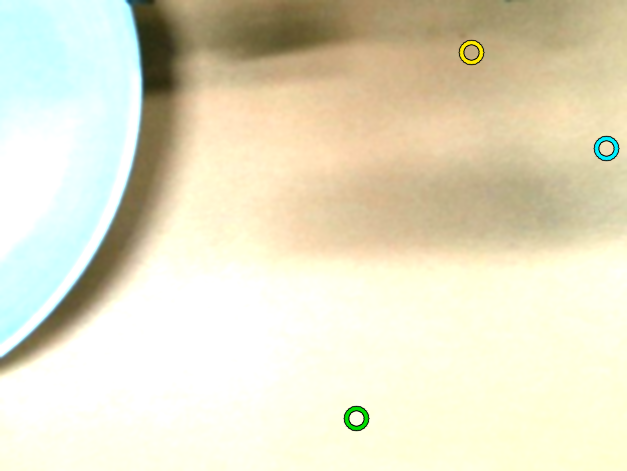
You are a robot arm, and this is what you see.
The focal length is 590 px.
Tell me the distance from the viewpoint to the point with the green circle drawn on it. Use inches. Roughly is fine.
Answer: 8 inches.
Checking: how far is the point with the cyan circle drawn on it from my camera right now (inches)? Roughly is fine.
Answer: 8 inches.
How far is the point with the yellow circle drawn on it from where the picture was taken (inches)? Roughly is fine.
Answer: 8 inches.
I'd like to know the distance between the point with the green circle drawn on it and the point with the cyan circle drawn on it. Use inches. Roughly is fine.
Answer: 5 inches.
